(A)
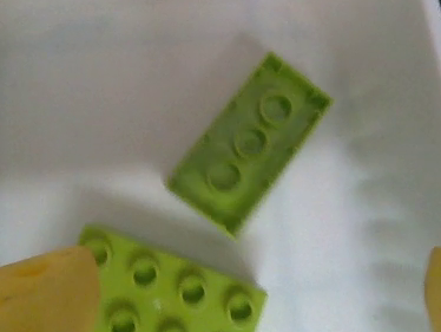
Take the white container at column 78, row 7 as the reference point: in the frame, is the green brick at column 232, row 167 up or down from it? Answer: down
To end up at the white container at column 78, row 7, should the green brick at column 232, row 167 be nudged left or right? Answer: left
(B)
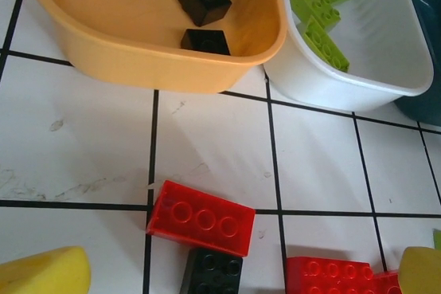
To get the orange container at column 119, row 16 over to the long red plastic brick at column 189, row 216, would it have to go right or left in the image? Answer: right
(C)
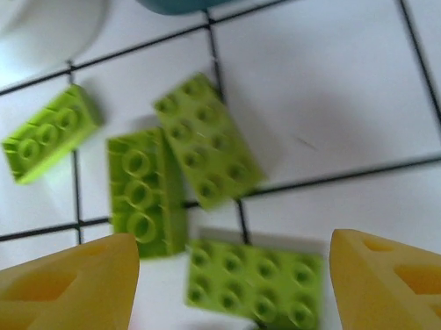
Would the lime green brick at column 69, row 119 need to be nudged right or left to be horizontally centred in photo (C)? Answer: right
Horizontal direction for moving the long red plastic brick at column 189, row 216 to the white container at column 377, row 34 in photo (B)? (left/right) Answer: right
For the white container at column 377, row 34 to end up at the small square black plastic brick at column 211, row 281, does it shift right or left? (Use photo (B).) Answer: left
